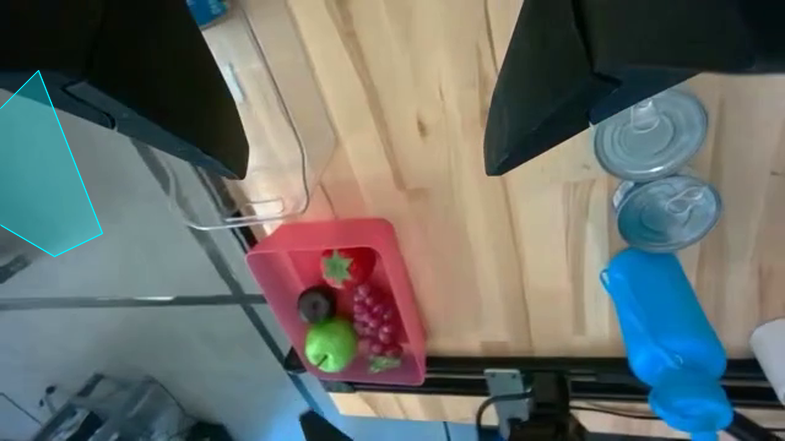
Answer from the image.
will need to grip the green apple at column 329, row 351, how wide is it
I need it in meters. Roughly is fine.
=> 0.08
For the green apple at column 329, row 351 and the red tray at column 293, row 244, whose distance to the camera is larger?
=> green apple
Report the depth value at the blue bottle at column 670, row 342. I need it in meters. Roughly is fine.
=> 0.33
